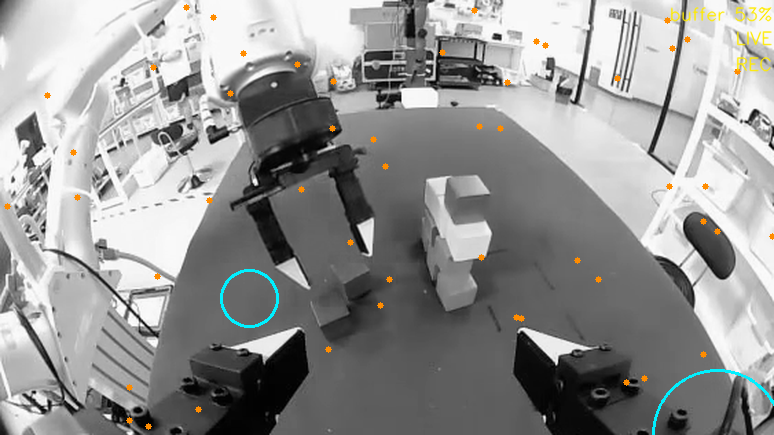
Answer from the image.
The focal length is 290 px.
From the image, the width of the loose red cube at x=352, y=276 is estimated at 3.7 centimetres.
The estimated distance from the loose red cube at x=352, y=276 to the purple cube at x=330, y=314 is 4.7 centimetres.
